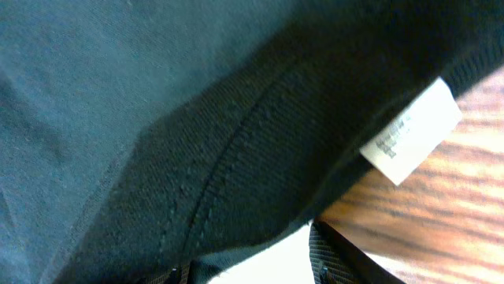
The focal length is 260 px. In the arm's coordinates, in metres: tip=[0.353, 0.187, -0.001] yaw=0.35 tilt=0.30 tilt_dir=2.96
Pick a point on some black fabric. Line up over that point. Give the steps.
Black fabric: at (239, 166)
Where the gripper would land: (249, 234)
Gap right in the image: about -0.003 m
Gap up in the image: about 0.029 m
Image right, in the arm's axes = (cos(yaw), sin(yaw)) = (cos(0.35), sin(0.35)) = (0.939, 0.343)
Image up, in the arm's axes = (-sin(yaw), cos(yaw)) = (-0.343, 0.939)
Move = gap right * image right + gap up * image up = -0.003 * (0.939, 0.343) + 0.029 * (-0.343, 0.939) = (-0.013, 0.026) m
Goal = tip + move = (0.353, 0.187) + (-0.013, 0.026) = (0.340, 0.213) m
Length of the move = sqrt((-0.013)^2 + 0.026^2) = 0.029 m
Lined up already (within 0.02 m)? 0.029 >= 0.02, so no
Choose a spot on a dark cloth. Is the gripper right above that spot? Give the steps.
Dark cloth: at (193, 110)
Where the gripper would land: (249, 234)
Gap right in the image: about -0.023 m
Gap up in the image: about 0.045 m
Image right, in the arm's axes = (cos(yaw), sin(yaw)) = (cos(0.35), sin(0.35)) = (0.939, 0.343)
Image up, in the arm's axes = (-sin(yaw), cos(yaw)) = (-0.343, 0.939)
Move = gap right * image right + gap up * image up = -0.023 * (0.939, 0.343) + 0.045 * (-0.343, 0.939) = (-0.037, 0.034) m
Goal = tip + move = (0.353, 0.187) + (-0.037, 0.034) = (0.316, 0.221) m
Length of the move = sqrt((-0.037)^2 + 0.034^2) = 0.050 m
Lined up (within 0.02 m)? 0.050 >= 0.02, so no
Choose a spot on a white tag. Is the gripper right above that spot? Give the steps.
White tag: at (396, 151)
Where the gripper would land: (249, 234)
Gap right in the image: about 0.045 m
Gap up in the image: about 0.036 m
Image right, in the arm's axes = (cos(yaw), sin(yaw)) = (cos(0.35), sin(0.35)) = (0.939, 0.343)
Image up, in the arm's axes = (-sin(yaw), cos(yaw)) = (-0.343, 0.939)
Move = gap right * image right + gap up * image up = 0.045 * (0.939, 0.343) + 0.036 * (-0.343, 0.939) = (0.030, 0.049) m
Goal = tip + move = (0.353, 0.187) + (0.030, 0.049) = (0.383, 0.236) m
Length of the move = sqrt(0.030^2 + 0.049^2) = 0.057 m
Lined up (within 0.02 m)? 0.057 >= 0.02, so no
